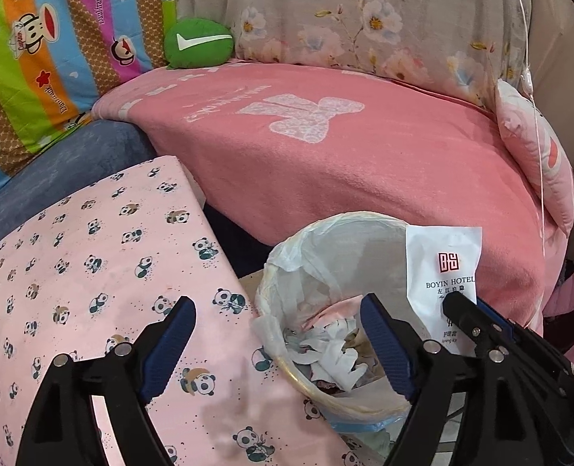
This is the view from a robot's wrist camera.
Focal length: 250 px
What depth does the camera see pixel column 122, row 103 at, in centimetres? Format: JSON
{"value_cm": 64.6}

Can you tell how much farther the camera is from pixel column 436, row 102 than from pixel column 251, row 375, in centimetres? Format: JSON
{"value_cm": 41.2}

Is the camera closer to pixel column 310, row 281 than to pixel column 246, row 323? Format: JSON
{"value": false}

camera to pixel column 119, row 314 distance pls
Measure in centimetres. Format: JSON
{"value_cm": 22.5}

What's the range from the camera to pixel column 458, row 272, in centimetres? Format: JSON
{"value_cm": 14.5}

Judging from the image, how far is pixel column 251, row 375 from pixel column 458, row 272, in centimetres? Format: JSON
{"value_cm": 19.0}

